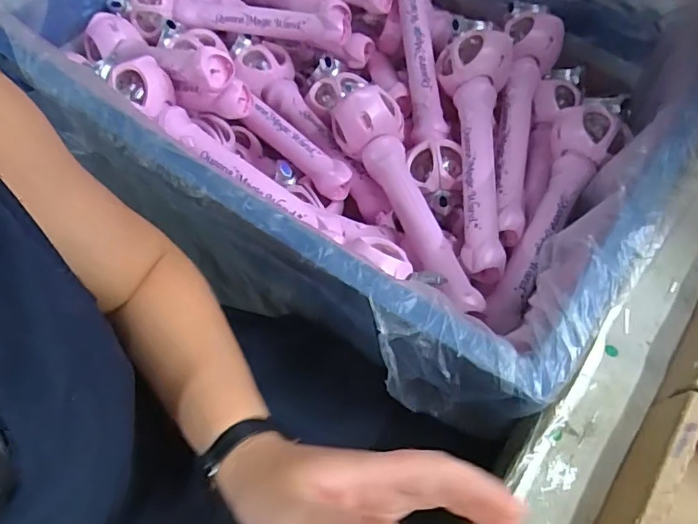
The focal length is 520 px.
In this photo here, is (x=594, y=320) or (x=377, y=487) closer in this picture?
(x=377, y=487)

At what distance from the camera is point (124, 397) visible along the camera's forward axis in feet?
0.903

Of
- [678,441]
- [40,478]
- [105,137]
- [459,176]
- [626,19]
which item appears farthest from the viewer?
[626,19]

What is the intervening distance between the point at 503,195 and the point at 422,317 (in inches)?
12.11

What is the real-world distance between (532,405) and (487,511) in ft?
0.485

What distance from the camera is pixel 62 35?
2.412 feet

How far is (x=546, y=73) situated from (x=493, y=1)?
0.145 meters

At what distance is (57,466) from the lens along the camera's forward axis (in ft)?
0.728

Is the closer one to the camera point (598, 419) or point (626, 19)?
point (598, 419)

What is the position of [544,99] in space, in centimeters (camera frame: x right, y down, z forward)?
(26.7, -22.3, 72.9)

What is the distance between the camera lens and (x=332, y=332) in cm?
54.3

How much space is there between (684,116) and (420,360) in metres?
0.323

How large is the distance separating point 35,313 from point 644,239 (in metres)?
0.416

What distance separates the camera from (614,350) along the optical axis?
40.5cm

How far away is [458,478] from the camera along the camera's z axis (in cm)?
23.9

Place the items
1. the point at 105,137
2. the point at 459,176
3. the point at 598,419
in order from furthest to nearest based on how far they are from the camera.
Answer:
the point at 459,176, the point at 105,137, the point at 598,419

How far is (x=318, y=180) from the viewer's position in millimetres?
666

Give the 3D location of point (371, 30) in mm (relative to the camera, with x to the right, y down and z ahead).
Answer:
(33, -346, 783)

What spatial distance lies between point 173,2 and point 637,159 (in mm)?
631

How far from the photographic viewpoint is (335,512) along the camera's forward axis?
0.222m

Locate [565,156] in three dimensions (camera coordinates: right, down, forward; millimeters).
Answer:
(262, -128, 647)

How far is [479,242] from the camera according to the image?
1.925ft

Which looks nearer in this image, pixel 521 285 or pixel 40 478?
pixel 40 478
